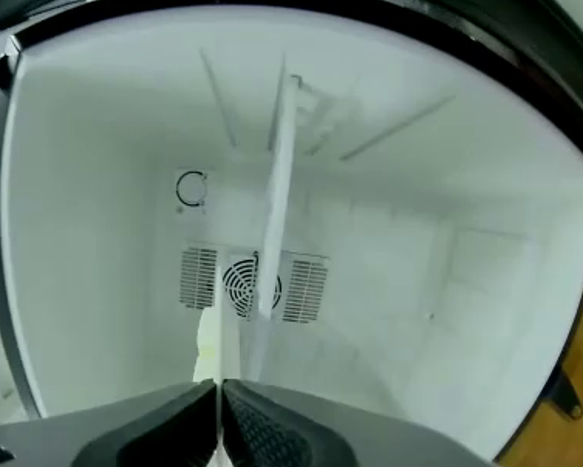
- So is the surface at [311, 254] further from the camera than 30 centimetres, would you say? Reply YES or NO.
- YES
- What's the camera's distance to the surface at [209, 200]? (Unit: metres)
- Somewhere near 0.441 metres.
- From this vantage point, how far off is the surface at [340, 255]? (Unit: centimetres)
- Roughly 51.3 centimetres from the viewpoint.
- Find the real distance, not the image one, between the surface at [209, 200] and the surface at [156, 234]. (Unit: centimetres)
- Around 13.1 centimetres, point to point.
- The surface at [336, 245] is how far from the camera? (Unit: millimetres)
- 509 millimetres, roughly.
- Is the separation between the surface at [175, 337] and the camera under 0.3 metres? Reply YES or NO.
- NO
